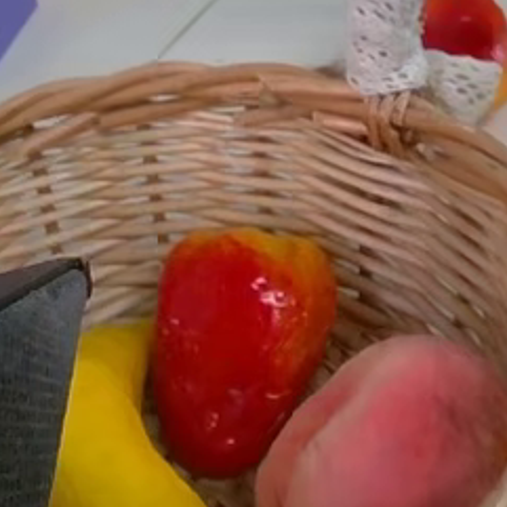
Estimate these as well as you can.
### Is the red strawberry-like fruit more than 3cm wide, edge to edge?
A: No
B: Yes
B

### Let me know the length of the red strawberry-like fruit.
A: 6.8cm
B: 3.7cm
A

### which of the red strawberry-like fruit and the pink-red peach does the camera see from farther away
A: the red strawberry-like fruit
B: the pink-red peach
A

